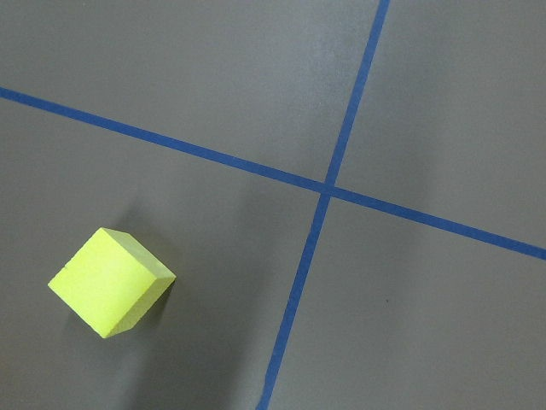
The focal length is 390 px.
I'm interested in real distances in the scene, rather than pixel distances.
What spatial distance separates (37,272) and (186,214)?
0.484ft

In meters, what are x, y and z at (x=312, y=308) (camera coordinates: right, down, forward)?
(0.036, 0.096, 0.360)

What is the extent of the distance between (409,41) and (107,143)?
1.053 feet

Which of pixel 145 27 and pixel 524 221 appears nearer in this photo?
pixel 524 221

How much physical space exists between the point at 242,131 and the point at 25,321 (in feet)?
0.878

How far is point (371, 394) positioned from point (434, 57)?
33.0cm

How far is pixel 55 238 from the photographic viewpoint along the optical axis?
371 millimetres

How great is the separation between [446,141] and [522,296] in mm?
160

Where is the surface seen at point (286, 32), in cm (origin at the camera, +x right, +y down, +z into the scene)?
(1.3, -17.5, 40.4)

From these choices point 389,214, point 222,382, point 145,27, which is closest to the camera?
point 222,382

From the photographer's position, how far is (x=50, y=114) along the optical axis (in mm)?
391

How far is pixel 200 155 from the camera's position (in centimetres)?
38.3

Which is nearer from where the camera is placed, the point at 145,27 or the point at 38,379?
the point at 38,379

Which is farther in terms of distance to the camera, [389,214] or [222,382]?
[389,214]

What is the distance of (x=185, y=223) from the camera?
373mm

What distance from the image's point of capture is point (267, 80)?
395 mm

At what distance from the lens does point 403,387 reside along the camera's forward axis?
34.9cm

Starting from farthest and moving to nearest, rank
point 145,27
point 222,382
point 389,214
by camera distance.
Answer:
point 145,27
point 389,214
point 222,382

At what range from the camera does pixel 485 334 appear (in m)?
0.356

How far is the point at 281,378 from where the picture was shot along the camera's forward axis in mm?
351

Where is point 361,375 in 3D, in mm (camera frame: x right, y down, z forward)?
(79, 153, 351)

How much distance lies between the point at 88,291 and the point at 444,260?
309 millimetres

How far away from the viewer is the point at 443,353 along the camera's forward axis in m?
0.354
